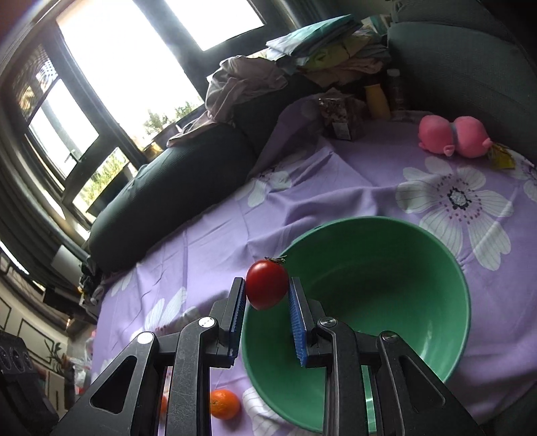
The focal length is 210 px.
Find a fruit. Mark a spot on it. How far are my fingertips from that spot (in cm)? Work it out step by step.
Where the fingertips would meet: pixel (270, 287), depth ≈ 12.9 cm
Fruit: pixel (267, 280), depth ≈ 11.1 cm
Ahead = object depth - fingertip depth = 11.1 - 12.9 = -1.8 cm
Right of the fingertips ≈ -0.1 cm
Down from the fingertips ≈ -0.9 cm
Distance = sqrt(ahead^2 + right^2 + down^2) = sqrt((-1.8)^2 + (-0.1)^2 + (-0.9)^2) = 2.0 cm
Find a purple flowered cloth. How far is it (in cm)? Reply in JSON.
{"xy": [269, 212], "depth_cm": 41.1}
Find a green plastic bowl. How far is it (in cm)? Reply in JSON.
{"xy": [377, 273], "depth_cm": 21.6}
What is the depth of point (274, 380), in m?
0.155
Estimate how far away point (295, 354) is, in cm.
20.5
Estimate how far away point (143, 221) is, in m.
0.584
